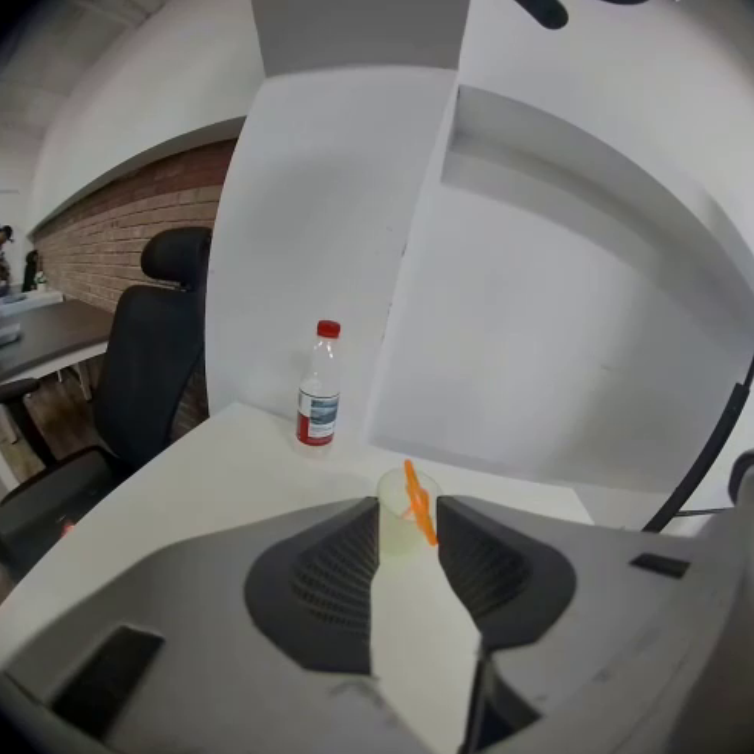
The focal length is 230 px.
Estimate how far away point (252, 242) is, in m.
0.33
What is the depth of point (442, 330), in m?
0.50
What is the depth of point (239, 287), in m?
0.36
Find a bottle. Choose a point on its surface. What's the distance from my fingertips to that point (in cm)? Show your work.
Where the fingertips would meet: pixel (407, 493), depth ≈ 11.0 cm
Bottle: pixel (319, 388), depth ≈ 31.7 cm
Ahead = object depth − fingertip depth = 31.7 − 11.0 = 20.7 cm
Right of the fingertips ≈ -11.0 cm
Down from the fingertips ≈ -5.1 cm
Straight-line distance = √(ahead² + right² + down²) = √(20.7² + (-11.0)² + (-5.1)²) = 24.0 cm
